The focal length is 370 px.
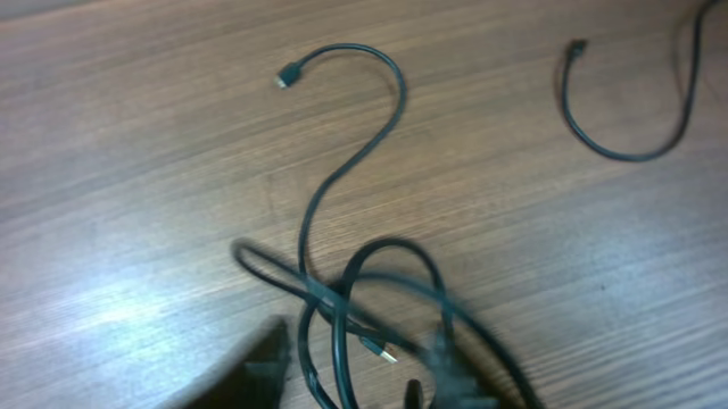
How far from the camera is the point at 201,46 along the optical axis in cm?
40.9

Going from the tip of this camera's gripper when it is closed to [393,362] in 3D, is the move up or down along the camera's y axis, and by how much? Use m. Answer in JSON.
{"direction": "down", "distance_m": 0.096}

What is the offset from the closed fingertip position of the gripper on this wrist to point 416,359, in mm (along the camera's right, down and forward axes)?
(44, 93, 207)

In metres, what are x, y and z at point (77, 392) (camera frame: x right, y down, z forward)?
(-0.229, 0.150, 0.292)

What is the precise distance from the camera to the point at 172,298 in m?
0.32

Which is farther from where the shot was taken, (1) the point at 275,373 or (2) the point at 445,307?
(2) the point at 445,307

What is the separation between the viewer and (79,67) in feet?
1.31

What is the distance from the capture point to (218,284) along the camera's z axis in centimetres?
32.1

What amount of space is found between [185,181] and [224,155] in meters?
0.04

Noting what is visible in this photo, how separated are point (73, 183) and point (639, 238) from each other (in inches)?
21.21

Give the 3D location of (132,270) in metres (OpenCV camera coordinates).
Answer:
(-0.206, 0.058, 0.325)

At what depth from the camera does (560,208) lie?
34.7 cm

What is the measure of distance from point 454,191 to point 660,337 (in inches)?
8.35

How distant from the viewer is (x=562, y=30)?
419 mm

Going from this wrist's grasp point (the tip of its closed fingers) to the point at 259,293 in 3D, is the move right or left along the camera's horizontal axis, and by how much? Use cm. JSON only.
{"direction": "left", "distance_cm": 9.0}

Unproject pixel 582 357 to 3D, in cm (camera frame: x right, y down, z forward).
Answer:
(18.2, 12.7, 30.4)

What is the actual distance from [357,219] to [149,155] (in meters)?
0.22

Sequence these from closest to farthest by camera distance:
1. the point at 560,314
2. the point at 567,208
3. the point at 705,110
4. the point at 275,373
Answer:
the point at 275,373 < the point at 560,314 < the point at 567,208 < the point at 705,110

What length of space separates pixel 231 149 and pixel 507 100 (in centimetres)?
28.9

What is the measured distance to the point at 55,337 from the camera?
1.002ft

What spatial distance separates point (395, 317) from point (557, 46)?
35.0cm

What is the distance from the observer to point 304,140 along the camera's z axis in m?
0.37

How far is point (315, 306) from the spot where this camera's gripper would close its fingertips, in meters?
0.23

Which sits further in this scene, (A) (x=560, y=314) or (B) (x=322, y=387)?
(A) (x=560, y=314)

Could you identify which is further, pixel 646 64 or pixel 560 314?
pixel 646 64

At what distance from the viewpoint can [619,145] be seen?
0.37 metres

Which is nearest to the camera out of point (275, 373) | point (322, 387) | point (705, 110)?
point (275, 373)
